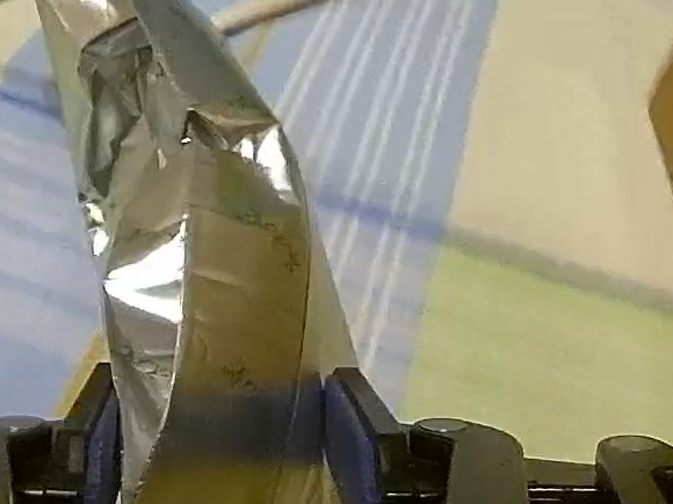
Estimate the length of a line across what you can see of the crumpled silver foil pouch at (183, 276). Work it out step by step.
Real size ≈ 3.2 cm
Endpoints: (102, 289), (325, 254)
Size in the image = √((325 - 102)² + (289 - 254)²) = 226 px
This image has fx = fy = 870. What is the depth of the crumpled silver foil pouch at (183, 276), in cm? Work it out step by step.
Distance = focal length · real size / size in the image = 870 · 3.2 / 226 = 12.3 cm
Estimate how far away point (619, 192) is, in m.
0.260
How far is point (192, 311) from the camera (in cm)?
10.9
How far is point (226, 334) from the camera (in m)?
0.109
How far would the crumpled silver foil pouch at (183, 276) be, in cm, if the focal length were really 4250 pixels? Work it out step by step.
Distance = focal length · real size / size in the image = 4250 · 3.2 / 226 = 60.2 cm
